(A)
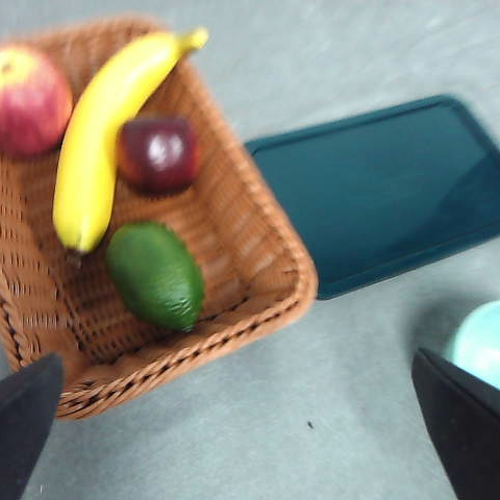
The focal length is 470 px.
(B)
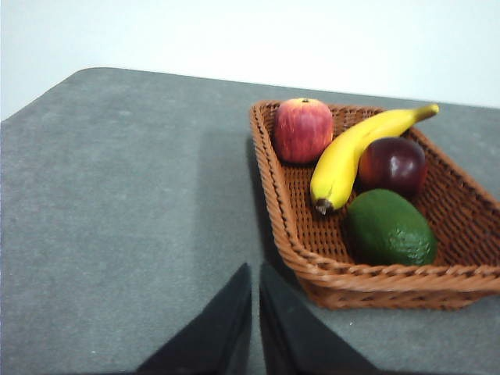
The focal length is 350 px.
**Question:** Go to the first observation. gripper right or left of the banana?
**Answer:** Right.

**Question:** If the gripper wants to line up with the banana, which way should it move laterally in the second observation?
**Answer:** Right.

